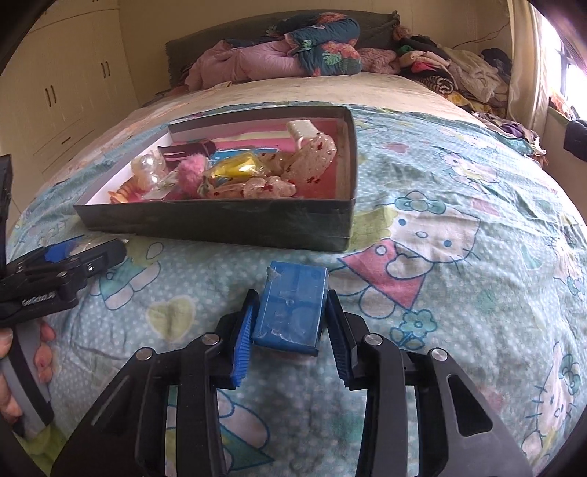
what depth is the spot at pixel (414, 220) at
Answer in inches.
5.7 inches
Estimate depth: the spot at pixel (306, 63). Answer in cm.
88.0 centimeters
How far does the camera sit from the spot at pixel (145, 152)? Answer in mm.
279 millimeters
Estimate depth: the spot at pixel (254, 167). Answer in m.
0.170 meters
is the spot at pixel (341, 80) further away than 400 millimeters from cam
yes
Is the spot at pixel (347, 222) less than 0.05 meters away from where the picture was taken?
no
